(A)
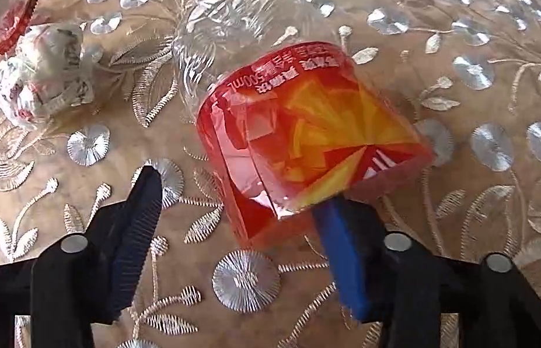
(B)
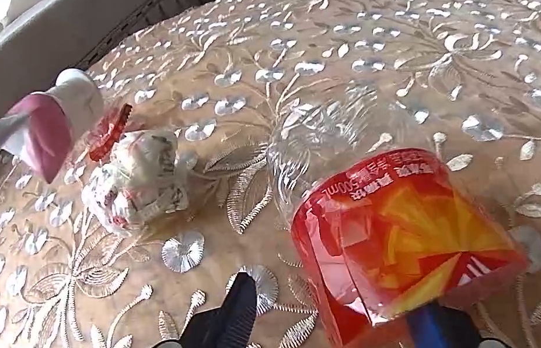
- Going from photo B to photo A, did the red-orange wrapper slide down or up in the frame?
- Up
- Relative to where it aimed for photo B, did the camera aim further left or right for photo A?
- Right
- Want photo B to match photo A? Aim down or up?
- Down
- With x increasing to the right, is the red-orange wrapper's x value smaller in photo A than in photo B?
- Yes
